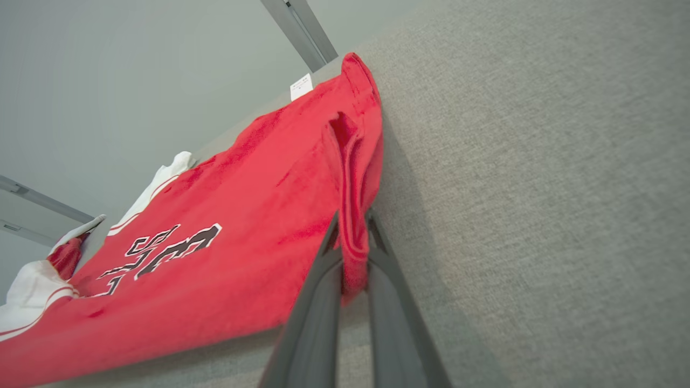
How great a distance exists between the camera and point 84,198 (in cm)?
86.2

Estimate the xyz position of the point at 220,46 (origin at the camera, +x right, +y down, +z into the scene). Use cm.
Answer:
(-26.9, -31.9, 56.8)

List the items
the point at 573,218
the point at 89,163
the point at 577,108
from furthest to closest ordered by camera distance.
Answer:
the point at 89,163 > the point at 577,108 > the point at 573,218

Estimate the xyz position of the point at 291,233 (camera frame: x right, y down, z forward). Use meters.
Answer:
(-0.031, 0.024, 0.158)

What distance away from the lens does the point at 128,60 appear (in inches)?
22.29

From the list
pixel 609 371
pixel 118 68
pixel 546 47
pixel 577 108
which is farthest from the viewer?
pixel 118 68

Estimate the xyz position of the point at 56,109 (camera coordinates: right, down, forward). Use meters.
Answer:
(-0.720, -0.210, 0.627)

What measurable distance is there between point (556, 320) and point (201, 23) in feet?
2.283

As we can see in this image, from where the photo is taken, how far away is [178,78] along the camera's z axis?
0.610 meters

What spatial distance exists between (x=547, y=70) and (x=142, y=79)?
766mm

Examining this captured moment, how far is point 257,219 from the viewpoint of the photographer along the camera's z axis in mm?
183

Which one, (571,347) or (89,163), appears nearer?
(571,347)

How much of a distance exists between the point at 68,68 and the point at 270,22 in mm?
471

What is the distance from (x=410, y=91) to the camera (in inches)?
8.14

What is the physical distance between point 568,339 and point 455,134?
4.49 inches

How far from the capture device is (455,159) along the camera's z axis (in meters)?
0.154

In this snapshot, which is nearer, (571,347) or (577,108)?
(571,347)

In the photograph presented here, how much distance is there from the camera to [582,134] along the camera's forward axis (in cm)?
12.6

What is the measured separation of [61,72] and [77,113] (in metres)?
0.110

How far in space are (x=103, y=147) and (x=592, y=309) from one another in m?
1.008

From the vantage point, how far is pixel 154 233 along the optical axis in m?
0.274

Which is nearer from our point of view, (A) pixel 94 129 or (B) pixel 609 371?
(B) pixel 609 371

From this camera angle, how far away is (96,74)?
0.579 m
